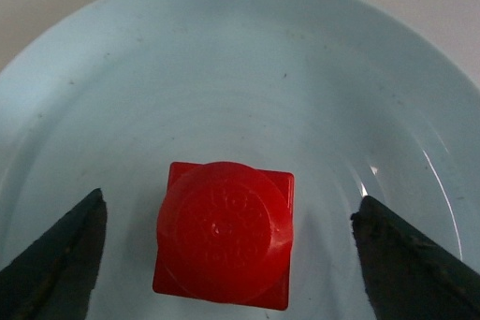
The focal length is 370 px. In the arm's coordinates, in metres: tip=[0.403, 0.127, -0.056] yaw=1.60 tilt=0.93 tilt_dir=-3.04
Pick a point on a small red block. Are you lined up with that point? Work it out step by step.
Small red block: pixel (225, 217)
Going straight down, the gripper lands at: (227, 200)
Offset right in the image ≈ 0.000 m
Offset up in the image ≈ -0.007 m
Image right, in the arm's axes = (cos(yaw), sin(yaw)) = (cos(1.60), sin(1.60)) = (-0.029, 1.000)
Image up, in the arm's axes = (-sin(yaw), cos(yaw)) = (-1.000, -0.029)
Move = offset right × image right + offset up × image up = 0.000 × (-0.029, 1.000) + (-0.007) × (-1.000, -0.029) = (0.007, 0.000) m
Goal = tip + move = (0.403, 0.127) + (0.007, 0.000) = (0.410, 0.127) m
Length of the move = √(0.007² + 0.000²) = 0.007 m
Lined up (within 0.02 m)? 0.007 < 0.02, so yes
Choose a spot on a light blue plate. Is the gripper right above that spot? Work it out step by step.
Light blue plate: pixel (262, 70)
Going straight down, the gripper lands at: (227, 200)
Offset right in the image ≈ 0.014 m
Offset up in the image ≈ 0.053 m
Image right, in the arm's axes = (cos(yaw), sin(yaw)) = (cos(1.60), sin(1.60)) = (-0.029, 1.000)
Image up, in the arm's axes = (-sin(yaw), cos(yaw)) = (-1.000, -0.029)
Move = offset right × image right + offset up × image up = 0.014 × (-0.029, 1.000) + 0.053 × (-1.000, -0.029) = (-0.053, 0.012) m
Goal = tip + move = (0.403, 0.127) + (-0.053, 0.012) = (0.350, 0.139) m
Length of the move = √((-0.053)² + 0.012²) = 0.054 m
Lined up (within 0.02 m)? 0.054 ≥ 0.02, so no
